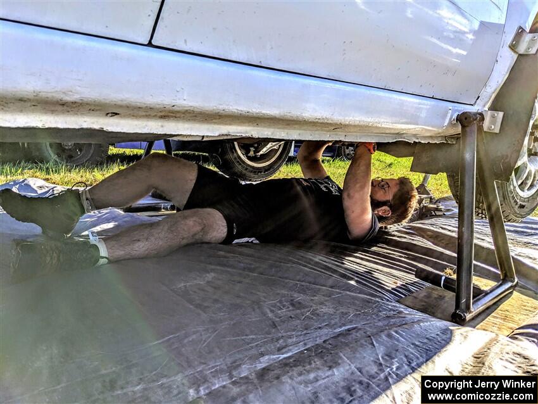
At its longest, the wheel rim @ (528, 161) measures roughly 1.3 ft.
The real-world distance between the wheel rim @ (528, 161) and the man's black t-shirt @ (276, 209) is approximately 3.2 ft.
From one end to the other, the metal jack stand @ (468, 226) is roughly 2.0 ft.
From the camera's viewpoint, the farther of the man's shoe @ (50, 257) and the man's black t-shirt is the man's black t-shirt.
The distance between the lens and the wheel rim @ (528, 161) is 7.9 ft.
